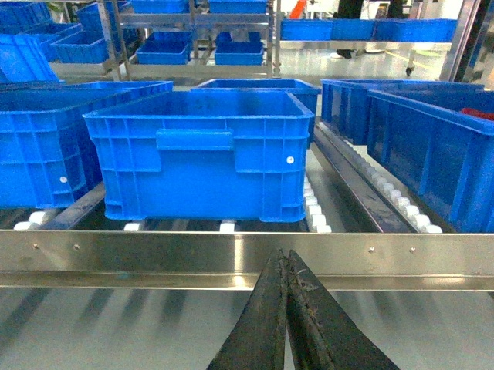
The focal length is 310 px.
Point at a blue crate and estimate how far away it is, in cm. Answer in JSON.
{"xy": [184, 154], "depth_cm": 43.0}
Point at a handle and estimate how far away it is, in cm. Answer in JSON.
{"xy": [170, 139], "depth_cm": 41.0}
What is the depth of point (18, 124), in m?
0.453
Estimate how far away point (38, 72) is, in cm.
108.0
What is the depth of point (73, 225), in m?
0.437
